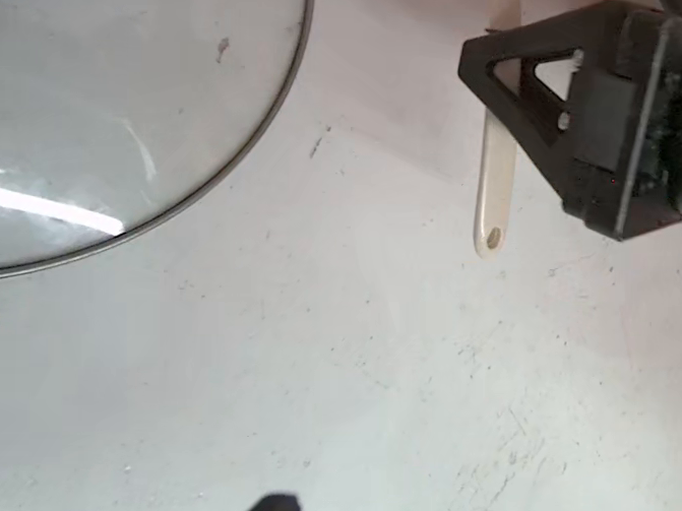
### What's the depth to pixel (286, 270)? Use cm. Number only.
33.9

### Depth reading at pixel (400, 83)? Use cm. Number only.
36.1

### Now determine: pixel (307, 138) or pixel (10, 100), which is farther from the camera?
pixel (307, 138)

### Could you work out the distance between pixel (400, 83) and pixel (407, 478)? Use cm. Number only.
18.8

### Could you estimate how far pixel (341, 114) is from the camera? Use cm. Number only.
34.7

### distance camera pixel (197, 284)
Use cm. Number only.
32.3

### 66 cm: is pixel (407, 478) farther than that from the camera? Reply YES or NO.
NO

